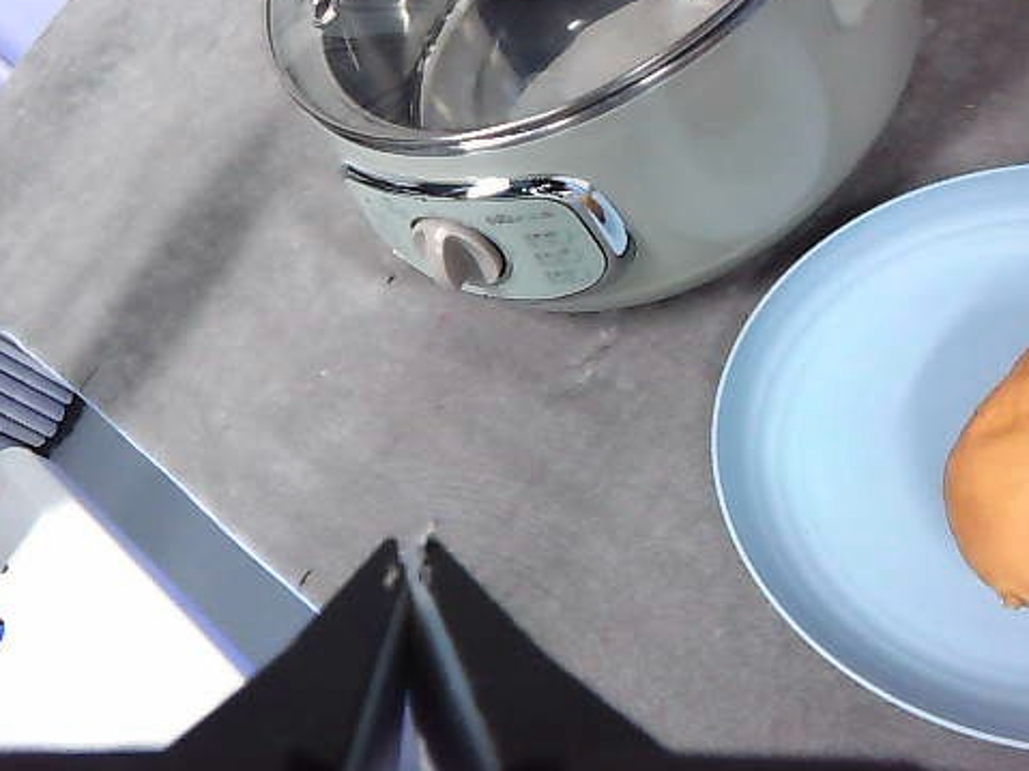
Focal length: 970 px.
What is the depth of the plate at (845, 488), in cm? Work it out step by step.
Real size ≈ 18.3 cm
Edges: (895, 198), (895, 705)
Size in the image = 705 − 198 = 507 px
Depth = focal length × real size ÷ size in the image = 970 × 18.3 ÷ 507 = 35.0 cm
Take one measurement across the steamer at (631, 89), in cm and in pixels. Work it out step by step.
Real size ≈ 23.8 cm
Edges: (284, 89), (905, 89)
Size in the image = 905 − 284 = 621 px
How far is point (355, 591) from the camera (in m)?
0.111
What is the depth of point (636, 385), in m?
0.411
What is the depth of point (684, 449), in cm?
38.8
